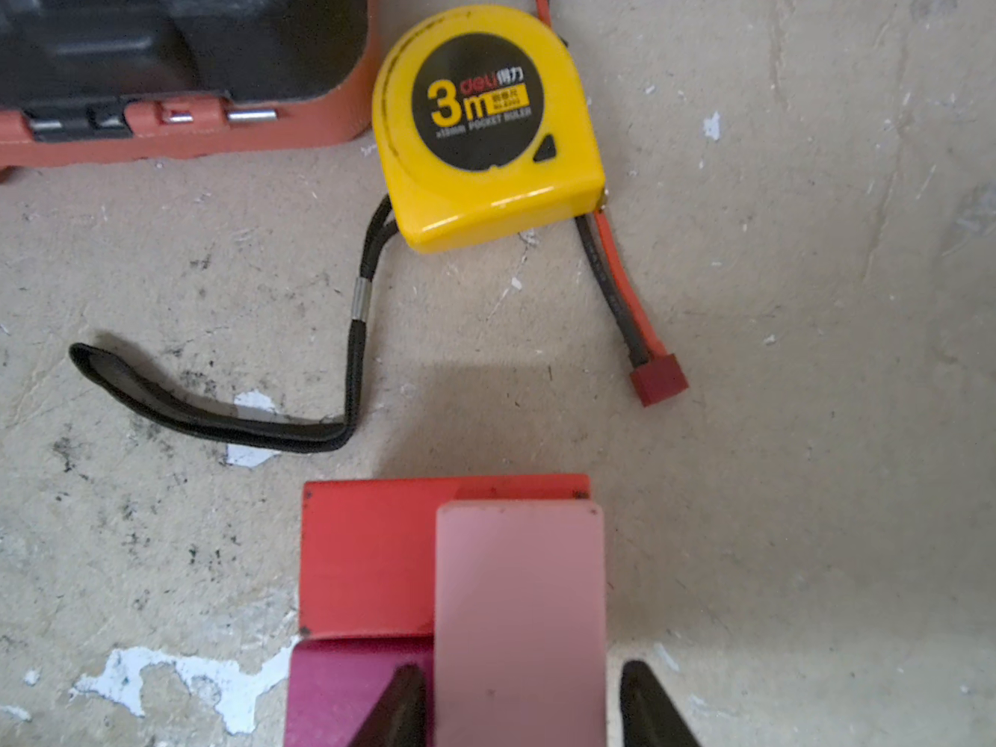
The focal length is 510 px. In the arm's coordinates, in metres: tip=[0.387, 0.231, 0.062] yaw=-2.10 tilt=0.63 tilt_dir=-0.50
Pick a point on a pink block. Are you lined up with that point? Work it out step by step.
Pink block: pixel (518, 550)
Going straight down, the gripper lands at: (514, 694)
Error right in the picture ≈ 0.001 m
Error up in the picture ≈ 0.025 m
Picture right, in the arm's axes = (cos(yaw), sin(yaw)) = (cos(-2.10), sin(-2.10)) = (-0.505, -0.863)
Picture up, in the arm's axes = (-sin(yaw), cos(yaw)) = (0.863, -0.505)
Move = error right × picture right + error up × picture up = 0.001 × (-0.505, -0.863) + 0.025 × (0.863, -0.505) = (0.021, -0.013) m
New position = tip + move = (0.387, 0.231) + (0.021, -0.013) = (0.408, 0.218) m
Length of the move = √(0.021² + (-0.013)²) = 0.025 m
Lined up (within 0.02 m)? 0.025 ≥ 0.02, so no
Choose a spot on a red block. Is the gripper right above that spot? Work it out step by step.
Red block: pixel (368, 523)
Going straight down, the gripper lands at: (514, 694)
Error right in the picture ≈ -0.030 m
Error up in the picture ≈ 0.029 m
Picture right, in the arm's axes = (cos(yaw), sin(yaw)) = (cos(-2.10), sin(-2.10)) = (-0.505, -0.863)
Picture up, in the arm's axes = (-sin(yaw), cos(yaw)) = (0.863, -0.505)
Move = error right × picture right + error up × picture up = -0.030 × (-0.505, -0.863) + 0.029 × (0.863, -0.505) = (0.040, 0.011) m
New position = tip + move = (0.387, 0.231) + (0.040, 0.011) = (0.427, 0.242) m
Length of the move = √(0.040² + 0.011²) = 0.041 m
Lined up (within 0.02 m)? 0.041 ≥ 0.02, so no
